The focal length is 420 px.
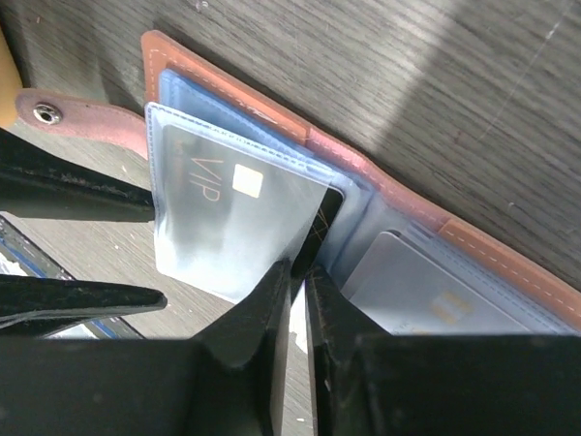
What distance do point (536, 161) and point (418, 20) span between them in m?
0.04

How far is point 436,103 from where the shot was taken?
0.295 feet

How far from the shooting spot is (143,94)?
0.491 feet

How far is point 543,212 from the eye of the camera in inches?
3.56

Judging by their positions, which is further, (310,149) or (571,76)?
(310,149)

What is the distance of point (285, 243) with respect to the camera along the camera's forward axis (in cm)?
13.5

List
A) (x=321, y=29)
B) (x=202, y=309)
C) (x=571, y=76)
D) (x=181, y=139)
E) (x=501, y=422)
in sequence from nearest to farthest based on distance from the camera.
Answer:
(x=501, y=422) → (x=571, y=76) → (x=321, y=29) → (x=181, y=139) → (x=202, y=309)

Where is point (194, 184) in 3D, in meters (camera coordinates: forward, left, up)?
(0.131, 0.030, 0.010)

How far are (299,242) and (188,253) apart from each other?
0.05 meters

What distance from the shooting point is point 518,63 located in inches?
3.00

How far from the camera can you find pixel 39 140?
9.01 inches

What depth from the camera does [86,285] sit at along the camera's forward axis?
0.13 metres

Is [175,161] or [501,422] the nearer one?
[501,422]

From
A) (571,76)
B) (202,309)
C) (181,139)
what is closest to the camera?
(571,76)

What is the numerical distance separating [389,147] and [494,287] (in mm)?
43

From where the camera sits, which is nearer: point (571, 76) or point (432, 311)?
point (571, 76)

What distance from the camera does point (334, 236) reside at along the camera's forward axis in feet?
0.41

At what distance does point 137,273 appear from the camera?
272 mm

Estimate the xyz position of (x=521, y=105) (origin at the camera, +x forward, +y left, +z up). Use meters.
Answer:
(0.080, -0.045, 0.022)

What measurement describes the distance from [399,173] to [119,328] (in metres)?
0.35

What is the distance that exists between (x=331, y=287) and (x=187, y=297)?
0.500 feet

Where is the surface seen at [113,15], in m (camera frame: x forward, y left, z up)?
(0.133, 0.056, 0.064)
